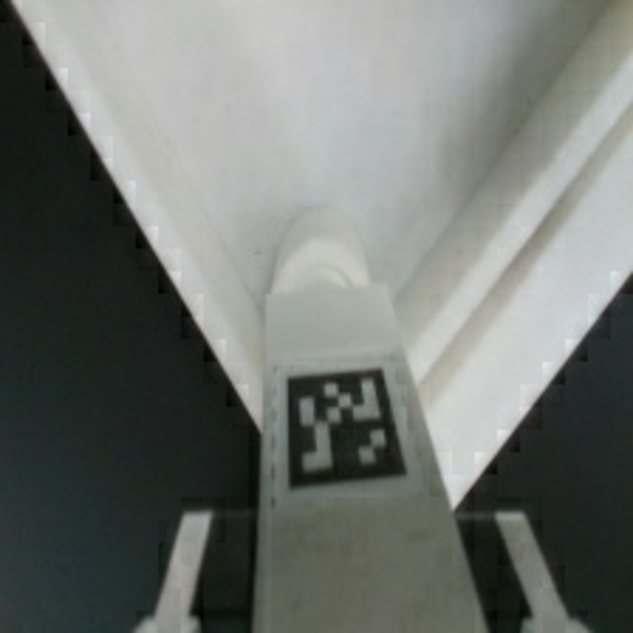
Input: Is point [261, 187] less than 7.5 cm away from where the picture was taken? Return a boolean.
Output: False
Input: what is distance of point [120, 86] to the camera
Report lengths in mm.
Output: 131
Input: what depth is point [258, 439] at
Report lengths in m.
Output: 0.17
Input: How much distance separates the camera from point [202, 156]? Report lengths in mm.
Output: 146
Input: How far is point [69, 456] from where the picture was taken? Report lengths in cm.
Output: 17
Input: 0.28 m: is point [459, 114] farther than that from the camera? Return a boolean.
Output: False
